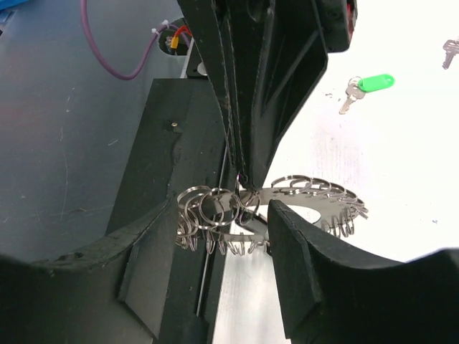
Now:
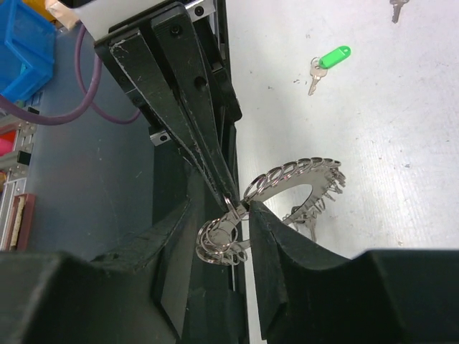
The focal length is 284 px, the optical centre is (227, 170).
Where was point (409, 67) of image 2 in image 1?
[453, 118]
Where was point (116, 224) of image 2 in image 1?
[65, 194]
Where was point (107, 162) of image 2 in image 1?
[76, 117]
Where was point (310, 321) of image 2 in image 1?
on the gripper
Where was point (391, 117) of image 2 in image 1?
[425, 164]
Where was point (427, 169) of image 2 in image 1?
[456, 230]
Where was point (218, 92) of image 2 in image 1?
moved
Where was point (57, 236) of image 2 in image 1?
out of view
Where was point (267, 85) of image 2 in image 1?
hidden
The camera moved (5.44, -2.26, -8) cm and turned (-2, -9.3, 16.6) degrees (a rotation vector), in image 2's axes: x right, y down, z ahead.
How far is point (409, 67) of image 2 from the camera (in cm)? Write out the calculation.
Same point in image 1: (453, 118)
Lens distortion: small
Corrected for the turn = (453, 118) rotated by (2, 9.3, -16.6) degrees = (511, 18)
Shift in x = 511 − 409 = 102 px
Pixels from centre = 511 − 227 = 284 px
Depth = (focal length × move right − pixels from centre × move ahead) ÷ shift = (284 × 5.44 − 284 × (-8)) ÷ 102 = (1544.96 − (-2272)) ÷ 102 = 3816.96 ÷ 102 = 37.4 cm
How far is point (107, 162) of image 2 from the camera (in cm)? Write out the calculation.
Same point in image 1: (76, 117)
Lens distortion: small
Corrected for the turn = (76, 117) rotated by (2, 9.3, -16.6) degrees = (120, 147)
Shift in y = 147 − 162 = -15 px
Pixels from centre = 147 − 170 = -23 px
Depth = (focal length × move down − pixels from centre × move ahead) ÷ shift = (284 × (-2.26) − (-23) × (-8)) ÷ (-15) = (-641.84 − 184) ÷ (-15) = -825.84 ÷ (-15) = 55.1 cm
